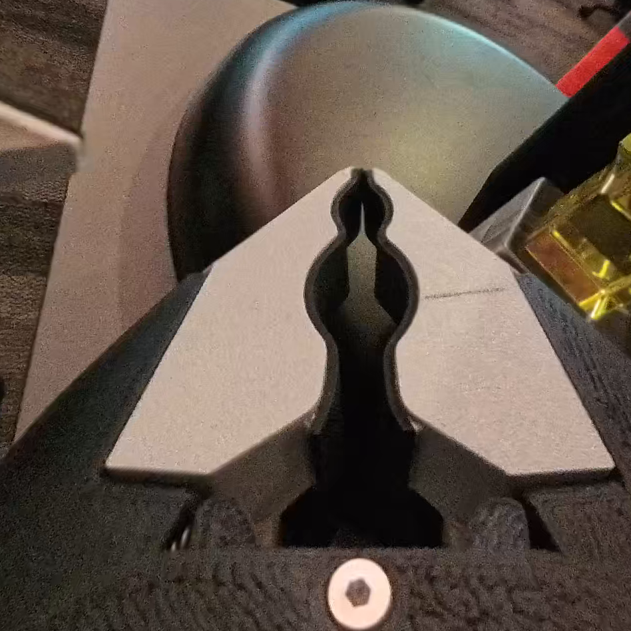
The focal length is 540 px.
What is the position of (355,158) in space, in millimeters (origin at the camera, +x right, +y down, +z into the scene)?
(13, -53, 170)

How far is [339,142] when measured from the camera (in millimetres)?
169

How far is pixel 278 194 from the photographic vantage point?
0.501 feet

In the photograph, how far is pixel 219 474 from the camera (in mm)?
70

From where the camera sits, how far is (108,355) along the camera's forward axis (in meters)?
0.086

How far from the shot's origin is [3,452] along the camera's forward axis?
2.180 feet

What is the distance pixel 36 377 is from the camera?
0.141 metres

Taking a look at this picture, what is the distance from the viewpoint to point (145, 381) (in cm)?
8.2

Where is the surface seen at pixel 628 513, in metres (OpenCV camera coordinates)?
(0.035, 0.022, 0.062)

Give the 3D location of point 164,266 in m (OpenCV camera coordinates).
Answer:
(-0.045, -0.017, 0.165)

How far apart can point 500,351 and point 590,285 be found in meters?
0.054

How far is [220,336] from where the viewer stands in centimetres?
8.7

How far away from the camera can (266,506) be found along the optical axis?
7.7 cm
